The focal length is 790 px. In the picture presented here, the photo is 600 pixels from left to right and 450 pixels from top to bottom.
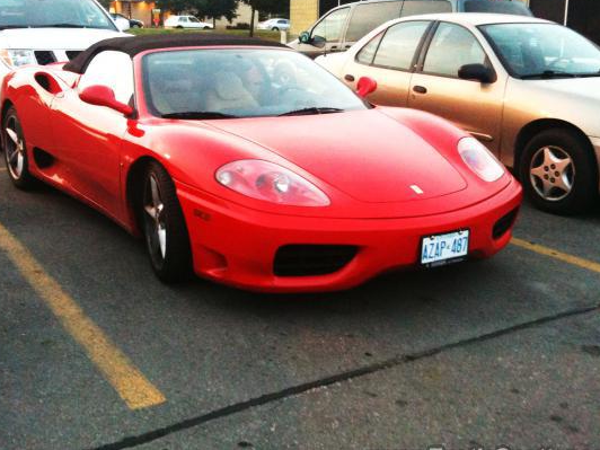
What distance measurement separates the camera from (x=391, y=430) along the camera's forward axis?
8.96ft

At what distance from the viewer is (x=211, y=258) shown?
371cm

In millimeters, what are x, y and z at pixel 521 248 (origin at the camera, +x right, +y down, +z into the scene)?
(1351, 144, 4841)

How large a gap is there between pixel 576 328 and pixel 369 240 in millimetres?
1036

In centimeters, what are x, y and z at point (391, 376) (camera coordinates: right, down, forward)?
(36, 60, 313)

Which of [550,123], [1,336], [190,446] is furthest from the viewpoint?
[550,123]

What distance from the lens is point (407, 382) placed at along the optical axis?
308cm

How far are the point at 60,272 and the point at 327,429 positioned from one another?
219 centimetres

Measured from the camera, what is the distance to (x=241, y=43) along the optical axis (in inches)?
197

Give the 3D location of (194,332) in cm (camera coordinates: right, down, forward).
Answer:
(-47, 48, 354)

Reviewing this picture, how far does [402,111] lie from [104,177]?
6.07ft

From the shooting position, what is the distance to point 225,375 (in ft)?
10.2

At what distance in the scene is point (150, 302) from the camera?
388cm

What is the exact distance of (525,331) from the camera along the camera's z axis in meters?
3.58

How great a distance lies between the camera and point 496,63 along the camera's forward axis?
625 cm

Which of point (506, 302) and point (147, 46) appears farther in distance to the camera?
point (147, 46)

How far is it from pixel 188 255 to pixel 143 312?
0.37m

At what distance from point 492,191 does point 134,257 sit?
6.75 ft

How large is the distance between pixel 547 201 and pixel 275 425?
142 inches

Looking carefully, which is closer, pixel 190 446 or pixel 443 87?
pixel 190 446

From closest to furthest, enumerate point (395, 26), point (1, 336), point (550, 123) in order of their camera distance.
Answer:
point (1, 336) < point (550, 123) < point (395, 26)

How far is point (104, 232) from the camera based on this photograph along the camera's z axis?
16.7ft

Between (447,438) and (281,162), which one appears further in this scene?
(281,162)
